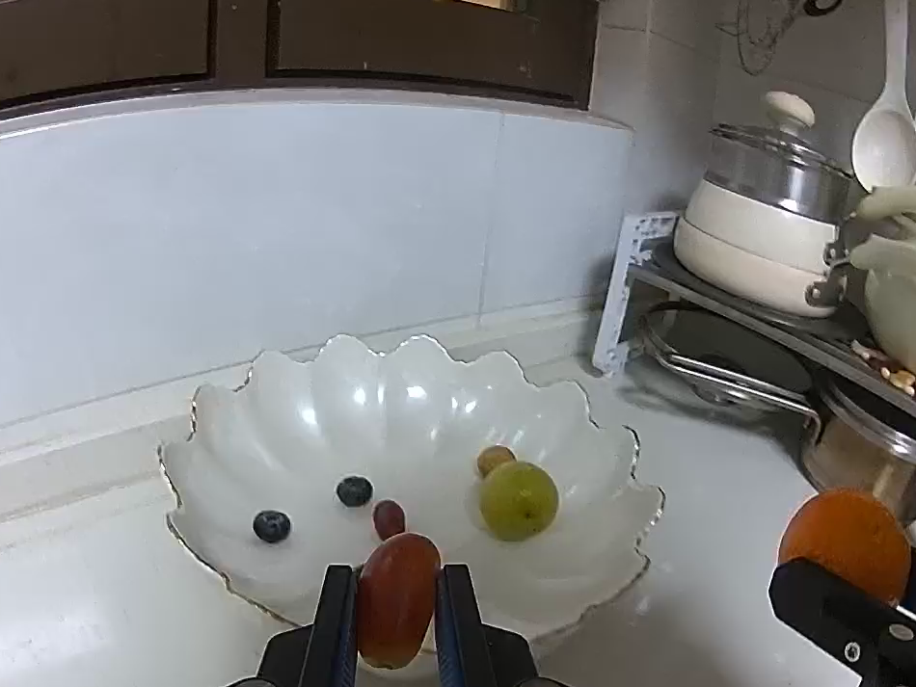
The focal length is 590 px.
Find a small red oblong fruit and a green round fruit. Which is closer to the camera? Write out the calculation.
Small red oblong fruit: at (398, 596), depth ≈ 11.2 cm
Green round fruit: at (519, 500), depth ≈ 34.2 cm
Depths: 11.2 < 34.2
Closer: small red oblong fruit
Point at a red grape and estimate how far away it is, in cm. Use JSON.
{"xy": [390, 516], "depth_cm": 35.3}
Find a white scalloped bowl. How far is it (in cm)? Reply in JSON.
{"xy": [258, 423], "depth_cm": 39.2}
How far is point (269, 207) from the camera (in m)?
0.368
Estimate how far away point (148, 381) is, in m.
0.383
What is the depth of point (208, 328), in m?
0.389
